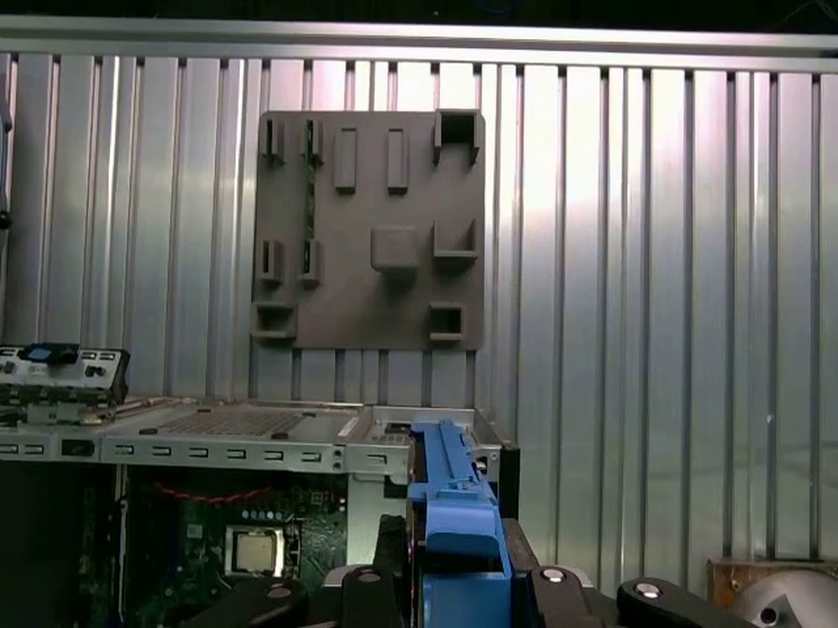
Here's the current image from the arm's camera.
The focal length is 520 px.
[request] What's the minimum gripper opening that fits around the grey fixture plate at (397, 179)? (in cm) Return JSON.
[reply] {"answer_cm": 20.5}
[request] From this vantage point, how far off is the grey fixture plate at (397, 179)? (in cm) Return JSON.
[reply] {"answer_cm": 45.9}
